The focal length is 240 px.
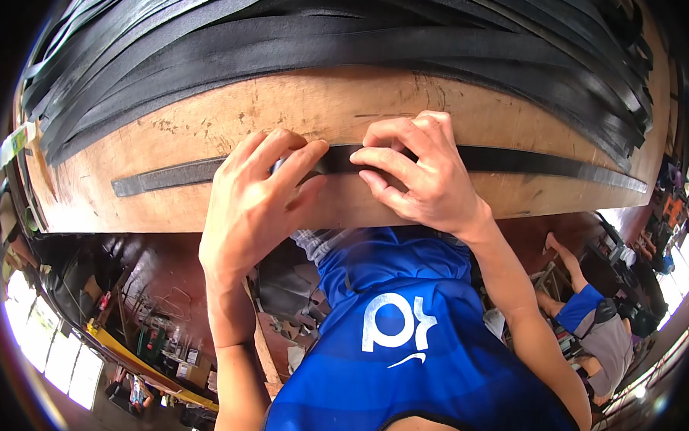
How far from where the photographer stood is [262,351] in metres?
0.946

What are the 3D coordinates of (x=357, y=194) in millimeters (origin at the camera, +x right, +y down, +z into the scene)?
(14, -23, 257)

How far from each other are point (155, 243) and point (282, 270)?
3.673ft

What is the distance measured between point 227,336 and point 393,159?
306 mm

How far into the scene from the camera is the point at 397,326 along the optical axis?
28.0 centimetres

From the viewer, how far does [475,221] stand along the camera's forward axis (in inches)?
8.60

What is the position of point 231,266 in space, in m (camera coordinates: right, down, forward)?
(-0.095, 0.042, 0.177)

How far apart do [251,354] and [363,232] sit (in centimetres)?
28.9

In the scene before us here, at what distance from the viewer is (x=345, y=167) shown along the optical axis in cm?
23.5

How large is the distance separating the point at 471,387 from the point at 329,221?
0.252 metres

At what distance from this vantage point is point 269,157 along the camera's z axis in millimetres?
163

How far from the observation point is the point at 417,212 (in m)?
0.218

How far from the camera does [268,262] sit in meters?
1.278

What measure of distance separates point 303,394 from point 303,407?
0.016m

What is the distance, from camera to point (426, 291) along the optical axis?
1.040 ft

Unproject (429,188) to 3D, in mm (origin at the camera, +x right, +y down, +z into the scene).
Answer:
(68, -21, 177)

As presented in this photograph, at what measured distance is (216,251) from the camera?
0.566ft

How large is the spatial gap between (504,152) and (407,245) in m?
0.229
